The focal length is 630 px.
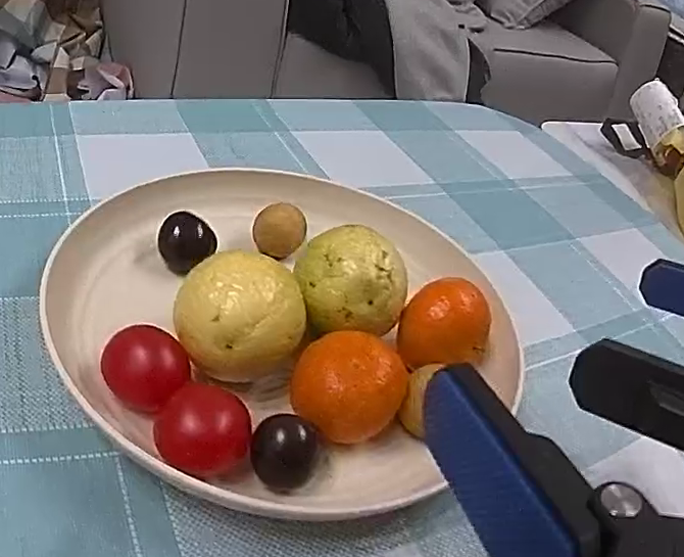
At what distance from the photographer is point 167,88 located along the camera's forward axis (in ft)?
3.102

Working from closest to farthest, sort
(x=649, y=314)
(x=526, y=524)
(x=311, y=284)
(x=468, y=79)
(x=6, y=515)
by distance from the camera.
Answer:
(x=526, y=524), (x=6, y=515), (x=311, y=284), (x=649, y=314), (x=468, y=79)

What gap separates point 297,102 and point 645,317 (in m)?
0.302

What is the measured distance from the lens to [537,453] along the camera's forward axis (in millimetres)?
94

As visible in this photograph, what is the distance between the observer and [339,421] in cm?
20.9

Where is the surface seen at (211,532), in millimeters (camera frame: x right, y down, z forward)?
(-37, 83, 190)

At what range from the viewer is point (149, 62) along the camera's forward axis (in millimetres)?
1024

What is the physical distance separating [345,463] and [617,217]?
0.328m

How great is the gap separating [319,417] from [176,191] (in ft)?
0.476

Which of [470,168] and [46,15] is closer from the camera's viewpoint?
[470,168]

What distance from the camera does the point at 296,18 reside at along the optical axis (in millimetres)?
961

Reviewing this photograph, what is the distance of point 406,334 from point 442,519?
0.244 ft

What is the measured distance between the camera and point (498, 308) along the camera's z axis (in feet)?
0.921

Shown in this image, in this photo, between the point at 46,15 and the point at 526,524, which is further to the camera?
the point at 46,15

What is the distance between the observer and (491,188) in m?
0.436

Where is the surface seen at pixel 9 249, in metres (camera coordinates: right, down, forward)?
(-0.153, -0.011, 0.263)

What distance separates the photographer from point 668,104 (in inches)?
29.33

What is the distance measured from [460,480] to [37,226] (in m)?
0.252

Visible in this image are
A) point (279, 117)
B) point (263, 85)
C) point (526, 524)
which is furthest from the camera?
point (263, 85)

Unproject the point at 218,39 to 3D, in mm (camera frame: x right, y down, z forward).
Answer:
(-182, -369, 909)

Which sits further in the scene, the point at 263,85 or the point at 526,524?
the point at 263,85

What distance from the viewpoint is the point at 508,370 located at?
0.254 m
